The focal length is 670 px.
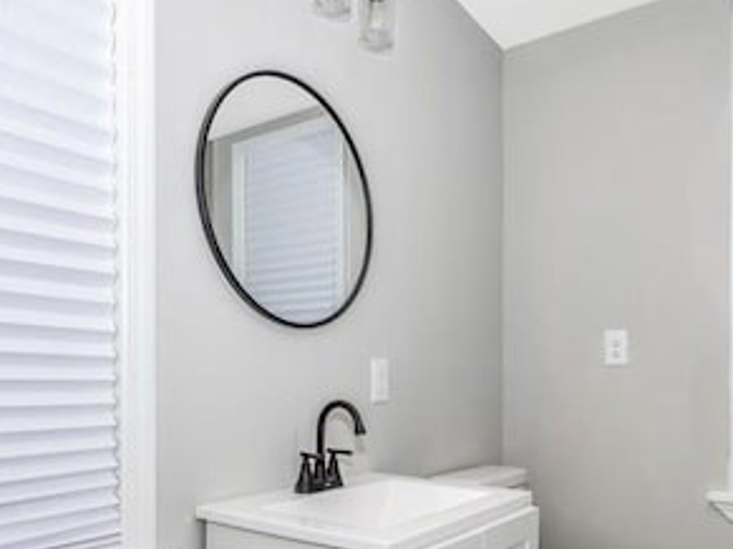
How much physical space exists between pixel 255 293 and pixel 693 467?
163 cm

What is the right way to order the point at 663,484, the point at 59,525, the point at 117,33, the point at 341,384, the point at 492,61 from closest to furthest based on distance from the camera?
1. the point at 59,525
2. the point at 117,33
3. the point at 341,384
4. the point at 663,484
5. the point at 492,61

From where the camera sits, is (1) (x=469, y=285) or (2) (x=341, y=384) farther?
(1) (x=469, y=285)

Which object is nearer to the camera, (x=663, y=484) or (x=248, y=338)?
(x=248, y=338)

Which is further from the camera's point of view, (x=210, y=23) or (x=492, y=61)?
(x=492, y=61)

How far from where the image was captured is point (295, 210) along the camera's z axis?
1.78 metres

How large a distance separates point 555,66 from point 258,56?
1.43 m

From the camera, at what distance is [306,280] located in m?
1.78

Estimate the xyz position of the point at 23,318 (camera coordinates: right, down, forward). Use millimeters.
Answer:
(-610, 86, 1199)

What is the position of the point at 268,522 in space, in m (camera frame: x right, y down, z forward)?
(-0.20, 0.50, 1.28)

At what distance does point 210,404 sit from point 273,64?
2.85ft

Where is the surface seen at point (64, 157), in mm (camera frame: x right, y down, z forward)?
(-570, -210, 1316)

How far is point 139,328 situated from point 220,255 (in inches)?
10.6

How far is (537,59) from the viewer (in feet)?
9.09

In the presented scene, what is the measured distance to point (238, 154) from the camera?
5.41ft

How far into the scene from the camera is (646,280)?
94.2 inches

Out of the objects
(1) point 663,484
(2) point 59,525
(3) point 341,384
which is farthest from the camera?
(1) point 663,484

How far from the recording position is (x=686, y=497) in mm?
2198

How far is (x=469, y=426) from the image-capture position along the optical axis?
243cm

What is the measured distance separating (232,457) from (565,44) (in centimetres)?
206

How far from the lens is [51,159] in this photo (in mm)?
1291

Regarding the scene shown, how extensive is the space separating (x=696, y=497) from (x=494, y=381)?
2.73 feet

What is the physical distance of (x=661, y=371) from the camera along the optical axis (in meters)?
2.31
